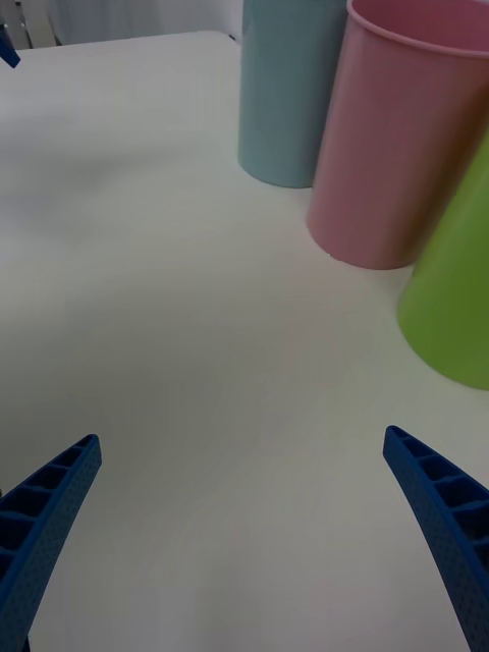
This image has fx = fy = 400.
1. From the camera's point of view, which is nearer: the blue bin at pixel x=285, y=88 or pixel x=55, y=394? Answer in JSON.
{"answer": "pixel x=55, y=394"}
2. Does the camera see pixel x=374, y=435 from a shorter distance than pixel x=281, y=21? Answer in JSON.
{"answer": true}
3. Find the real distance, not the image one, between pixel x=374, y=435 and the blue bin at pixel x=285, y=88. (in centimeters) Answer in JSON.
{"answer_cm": 38.9}
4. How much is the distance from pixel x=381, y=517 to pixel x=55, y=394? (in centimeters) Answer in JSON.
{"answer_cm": 28.2}
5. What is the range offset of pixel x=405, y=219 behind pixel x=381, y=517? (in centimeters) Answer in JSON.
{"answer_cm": 11.0}
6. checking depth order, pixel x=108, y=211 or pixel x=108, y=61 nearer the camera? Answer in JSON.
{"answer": "pixel x=108, y=211"}
